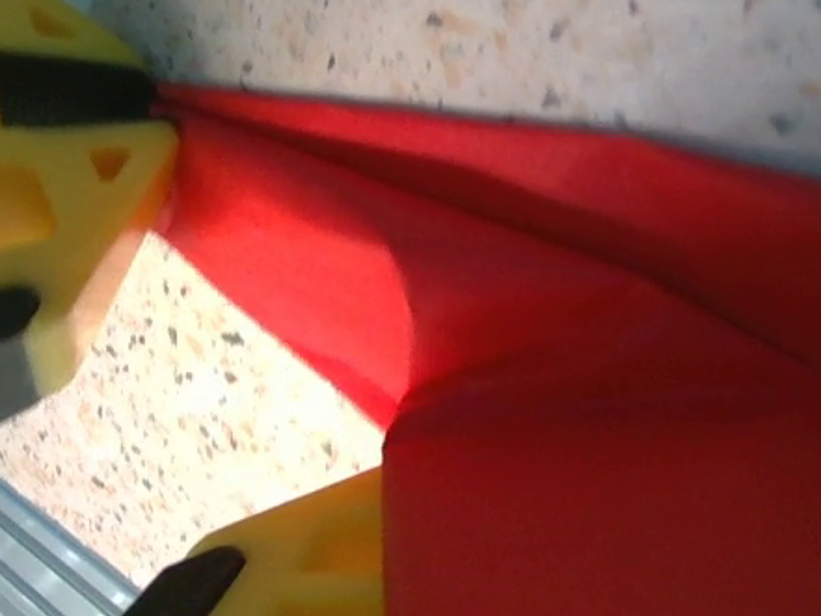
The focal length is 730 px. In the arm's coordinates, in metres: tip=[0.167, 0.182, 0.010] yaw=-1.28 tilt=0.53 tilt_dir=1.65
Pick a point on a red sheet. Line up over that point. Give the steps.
Red sheet: pixel (691, 397)
Where the gripper would land: (537, 452)
Gap right in the image ≈ 0.022 m
Gap up in the image ≈ 0.021 m
Image right, in the arm's axes = (cos(yaw), sin(yaw)) = (cos(-1.28), sin(-1.28)) = (0.287, -0.958)
Image up, in the arm's axes = (-sin(yaw), cos(yaw)) = (0.958, 0.287)
Move = gap right × image right + gap up × image up = 0.022 × (0.287, -0.958) + 0.021 × (0.958, 0.287) = (0.026, -0.015) m
Goal = tip + move = (0.167, 0.182) + (0.026, -0.015) = (0.193, 0.167) m
Length of the move = √(0.026² + (-0.015)²) = 0.030 m
Lined up before the move (within 0.02 m)? 0.030 ≥ 0.02, so no
